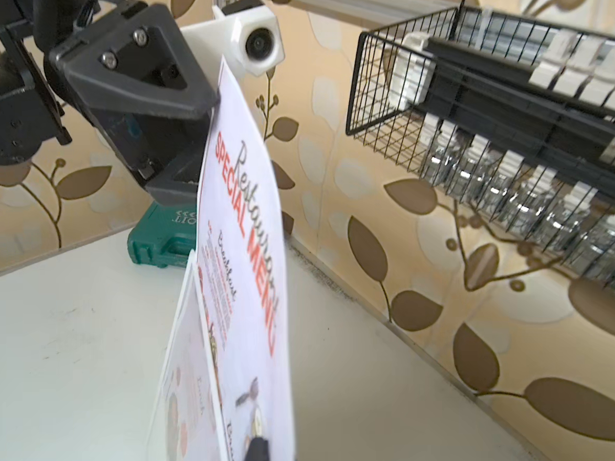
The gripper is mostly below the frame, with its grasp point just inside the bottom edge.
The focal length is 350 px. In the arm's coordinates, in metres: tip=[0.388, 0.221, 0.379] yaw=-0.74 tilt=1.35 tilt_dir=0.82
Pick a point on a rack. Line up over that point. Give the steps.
Rack: pixel (448, 64)
Where the gripper would land: (267, 456)
Offset right in the picture ≈ 0.118 m
Offset up in the picture ≈ 0.223 m
Picture right, in the arm's axes = (cos(yaw), sin(yaw)) = (cos(-0.74), sin(-0.74)) = (0.738, -0.674)
Picture up, in the arm's axes = (-sin(yaw), cos(yaw)) = (0.674, 0.738)
Move = offset right × picture right + offset up × picture up = 0.118 × (0.738, -0.674) + 0.223 × (0.674, 0.738) = (0.237, 0.085) m
Goal = tip + move = (0.388, 0.221) + (0.237, 0.085) = (0.625, 0.306) m
Distance to move = √(0.237² + 0.085²) = 0.252 m
Lined up before moving (within 0.02 m)? 0.252 ≥ 0.02, so no
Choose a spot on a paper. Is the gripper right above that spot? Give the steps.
Paper: pixel (241, 237)
Where the gripper would land: (267, 456)
Offset right in the picture ≈ -0.011 m
Offset up in the picture ≈ 0.056 m
Picture right, in the arm's axes = (cos(yaw), sin(yaw)) = (cos(-0.74), sin(-0.74)) = (0.738, -0.674)
Picture up, in the arm's axes = (-sin(yaw), cos(yaw)) = (0.674, 0.738)
Move = offset right × picture right + offset up × picture up = -0.011 × (0.738, -0.674) + 0.056 × (0.674, 0.738) = (0.030, 0.049) m
Goal = tip + move = (0.388, 0.221) + (0.030, 0.049) = (0.418, 0.270) m
Distance to move = √(0.030² + 0.049²) = 0.057 m
Lined up (within 0.02 m)? 0.057 ≥ 0.02, so no
